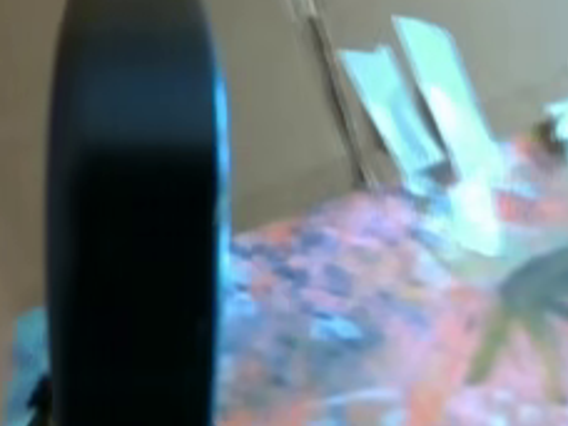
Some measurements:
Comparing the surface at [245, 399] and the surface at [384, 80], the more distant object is the surface at [245, 399].
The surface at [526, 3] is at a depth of 980 mm.
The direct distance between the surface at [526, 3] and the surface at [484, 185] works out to 228 mm.
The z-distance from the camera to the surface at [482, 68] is 998 mm.
